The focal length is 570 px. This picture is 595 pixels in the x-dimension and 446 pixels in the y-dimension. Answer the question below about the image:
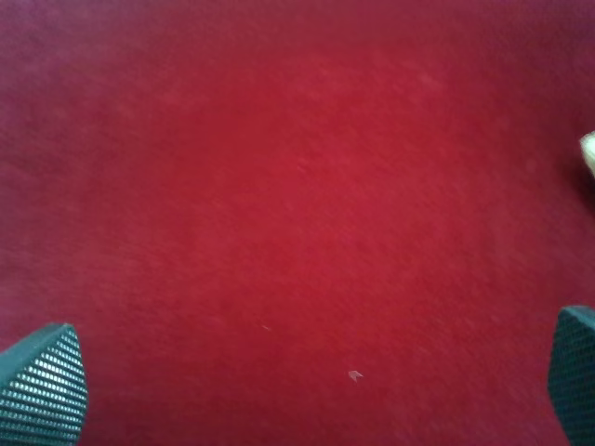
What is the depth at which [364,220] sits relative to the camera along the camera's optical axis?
0.415 m

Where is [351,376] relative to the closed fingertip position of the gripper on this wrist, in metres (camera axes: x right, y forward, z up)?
(0.028, 0.234, -0.067)

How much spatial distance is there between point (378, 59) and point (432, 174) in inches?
5.21

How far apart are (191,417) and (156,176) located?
18.8 centimetres

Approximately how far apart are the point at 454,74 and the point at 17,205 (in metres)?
0.368

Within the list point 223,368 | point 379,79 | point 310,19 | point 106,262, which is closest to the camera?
point 223,368

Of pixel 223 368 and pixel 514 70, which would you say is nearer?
pixel 223 368

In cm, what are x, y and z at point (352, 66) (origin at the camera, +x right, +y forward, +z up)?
(4.6, 50.1, 13.9)

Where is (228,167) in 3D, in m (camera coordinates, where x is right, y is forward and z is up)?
(-0.056, 0.443, 0.044)

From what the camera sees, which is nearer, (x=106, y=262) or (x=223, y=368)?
(x=223, y=368)

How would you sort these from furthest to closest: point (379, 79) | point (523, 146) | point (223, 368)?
point (379, 79), point (523, 146), point (223, 368)

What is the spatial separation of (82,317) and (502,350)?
0.896 ft

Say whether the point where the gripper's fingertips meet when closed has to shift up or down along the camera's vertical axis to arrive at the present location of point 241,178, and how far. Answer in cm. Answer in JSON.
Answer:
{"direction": "up", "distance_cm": 6.3}

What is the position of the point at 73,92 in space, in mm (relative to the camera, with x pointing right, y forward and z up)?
(-194, 490, 113)

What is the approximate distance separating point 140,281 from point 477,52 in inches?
13.67

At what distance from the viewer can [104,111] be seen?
1.568 ft

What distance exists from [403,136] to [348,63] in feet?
0.309

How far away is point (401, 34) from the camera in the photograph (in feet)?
1.709

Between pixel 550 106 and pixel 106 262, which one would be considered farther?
pixel 550 106

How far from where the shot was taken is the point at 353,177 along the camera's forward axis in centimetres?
43.6

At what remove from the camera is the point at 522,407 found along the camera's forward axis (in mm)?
343

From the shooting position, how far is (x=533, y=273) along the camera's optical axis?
38.9cm

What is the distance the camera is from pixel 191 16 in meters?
0.542

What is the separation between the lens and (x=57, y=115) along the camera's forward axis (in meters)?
0.476

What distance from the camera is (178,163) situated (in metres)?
0.446

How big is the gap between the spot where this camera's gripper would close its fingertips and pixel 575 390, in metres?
0.051

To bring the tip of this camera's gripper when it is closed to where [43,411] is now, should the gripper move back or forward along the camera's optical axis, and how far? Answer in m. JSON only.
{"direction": "back", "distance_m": 0.018}
